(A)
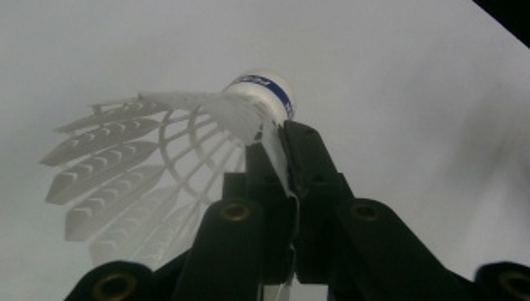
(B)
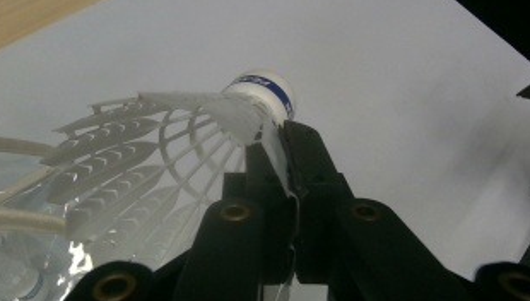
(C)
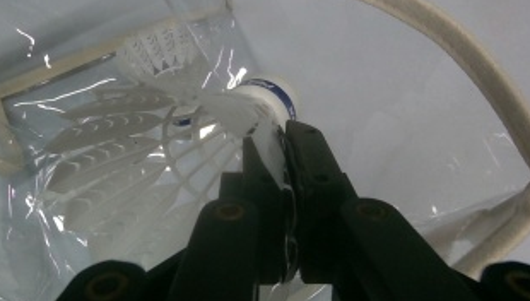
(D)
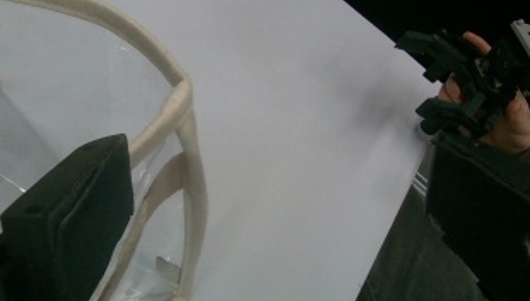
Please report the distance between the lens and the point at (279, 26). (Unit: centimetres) Maybe 51.5 centimetres.
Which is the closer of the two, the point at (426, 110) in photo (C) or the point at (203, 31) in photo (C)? The point at (203, 31) in photo (C) sits closer.
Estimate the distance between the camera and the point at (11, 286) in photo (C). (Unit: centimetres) Maybe 25.5 centimetres.
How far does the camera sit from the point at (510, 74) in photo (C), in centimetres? The point at (510, 74) in photo (C) sits about 38.8 centimetres away.
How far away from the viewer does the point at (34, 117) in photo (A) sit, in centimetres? Its depth is about 23.5 centimetres.
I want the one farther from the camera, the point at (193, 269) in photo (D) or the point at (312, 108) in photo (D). The point at (312, 108) in photo (D), it's more distant.
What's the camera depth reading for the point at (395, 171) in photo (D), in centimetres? Depth: 47.1 centimetres.
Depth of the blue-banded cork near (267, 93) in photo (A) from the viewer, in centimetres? Approximately 14.9 centimetres.
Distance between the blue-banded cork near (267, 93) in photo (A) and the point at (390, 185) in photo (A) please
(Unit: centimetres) Somewhere around 19.3 centimetres.
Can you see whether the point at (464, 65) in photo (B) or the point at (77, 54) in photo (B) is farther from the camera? Looks like the point at (464, 65) in photo (B).
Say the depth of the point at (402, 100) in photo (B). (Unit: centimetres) Somewhere near 43.6 centimetres.
